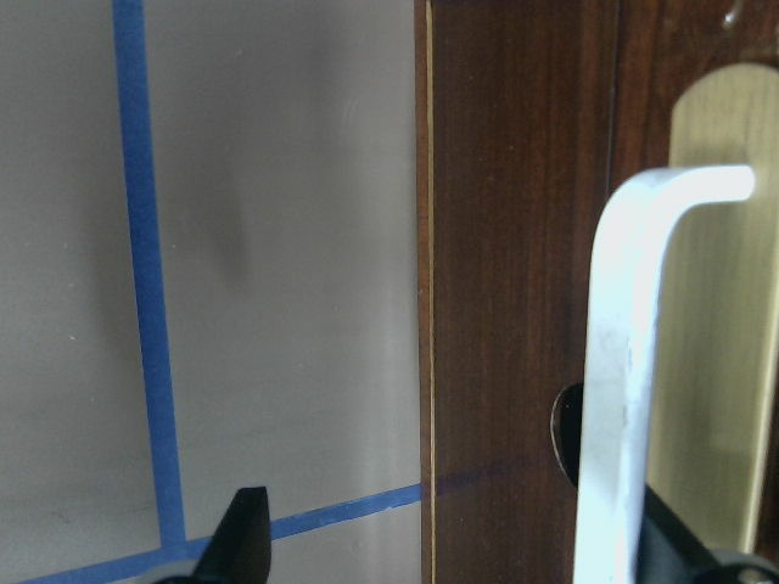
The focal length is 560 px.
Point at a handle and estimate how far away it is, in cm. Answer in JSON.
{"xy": [615, 365], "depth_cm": 11.8}
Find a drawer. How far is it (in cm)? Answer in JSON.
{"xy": [639, 110], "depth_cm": 15.1}
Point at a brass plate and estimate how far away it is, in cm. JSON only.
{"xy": [718, 304], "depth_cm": 12.7}
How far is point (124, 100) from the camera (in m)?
0.204
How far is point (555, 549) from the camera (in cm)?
20.4
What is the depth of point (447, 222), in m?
0.239
